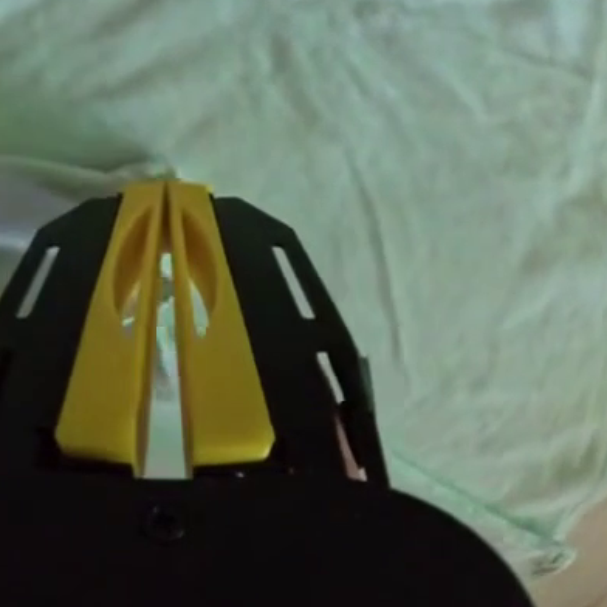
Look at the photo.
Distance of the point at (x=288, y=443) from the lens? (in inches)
2.7
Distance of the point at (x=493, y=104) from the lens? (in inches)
7.8
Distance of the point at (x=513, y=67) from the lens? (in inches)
7.8
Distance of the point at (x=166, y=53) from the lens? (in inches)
6.8
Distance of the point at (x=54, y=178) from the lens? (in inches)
6.7
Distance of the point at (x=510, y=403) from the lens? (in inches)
9.0
